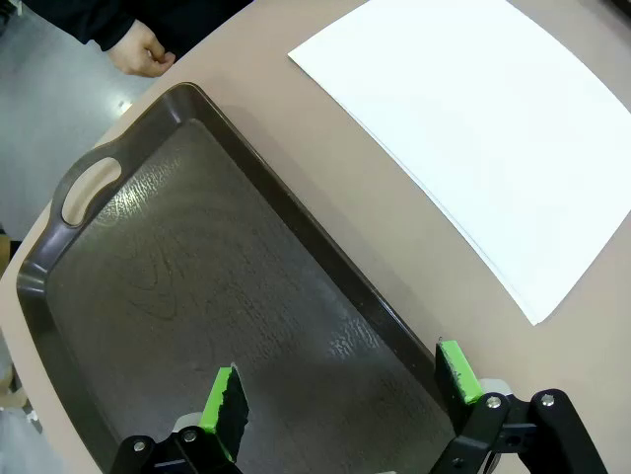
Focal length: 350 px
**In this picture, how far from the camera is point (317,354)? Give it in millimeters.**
It's 242 mm away.

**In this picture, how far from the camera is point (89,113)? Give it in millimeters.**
It's 1386 mm away.

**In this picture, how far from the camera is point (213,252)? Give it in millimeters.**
It's 262 mm away.

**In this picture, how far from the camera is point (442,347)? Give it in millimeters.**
It's 122 mm away.

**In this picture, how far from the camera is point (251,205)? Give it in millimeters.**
It's 262 mm away.

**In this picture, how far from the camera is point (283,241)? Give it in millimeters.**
It's 255 mm away.

